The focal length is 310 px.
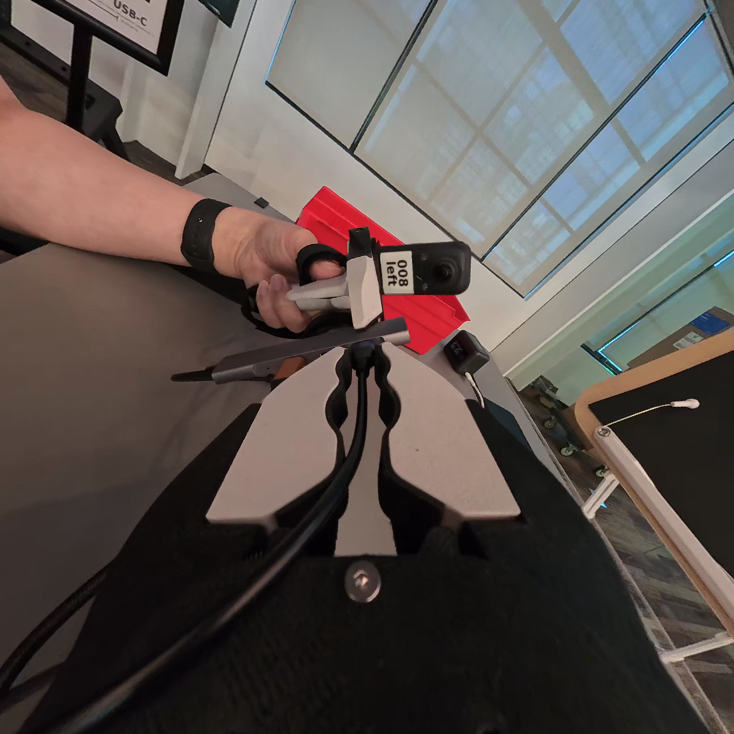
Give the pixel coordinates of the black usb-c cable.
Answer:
[359,401]

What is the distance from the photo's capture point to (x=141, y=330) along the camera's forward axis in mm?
249

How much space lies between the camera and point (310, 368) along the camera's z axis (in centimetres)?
11.2

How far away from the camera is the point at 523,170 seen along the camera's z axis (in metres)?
2.607

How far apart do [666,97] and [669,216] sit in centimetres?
87.8

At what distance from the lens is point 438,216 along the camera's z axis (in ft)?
9.122

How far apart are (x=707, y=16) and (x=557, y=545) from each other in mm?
3889

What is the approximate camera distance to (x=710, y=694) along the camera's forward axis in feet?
5.588

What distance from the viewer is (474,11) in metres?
2.024

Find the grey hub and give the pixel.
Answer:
(314, 349)

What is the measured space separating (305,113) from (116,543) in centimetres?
287.5

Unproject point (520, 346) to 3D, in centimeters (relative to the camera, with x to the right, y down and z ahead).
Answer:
(167.1, -22.3, 335.3)

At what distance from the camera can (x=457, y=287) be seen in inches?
10.79

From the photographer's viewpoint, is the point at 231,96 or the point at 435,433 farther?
the point at 231,96

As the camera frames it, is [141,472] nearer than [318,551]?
Yes

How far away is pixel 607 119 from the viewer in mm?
2423

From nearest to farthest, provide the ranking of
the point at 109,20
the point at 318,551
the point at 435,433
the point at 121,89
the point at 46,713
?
the point at 46,713 → the point at 435,433 → the point at 318,551 → the point at 109,20 → the point at 121,89

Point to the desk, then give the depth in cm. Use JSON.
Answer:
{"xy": [99, 377], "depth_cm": 20.5}

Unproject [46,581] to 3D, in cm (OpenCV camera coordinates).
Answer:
(-14.0, 9.4, 13.5)

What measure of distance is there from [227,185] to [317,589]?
668 mm
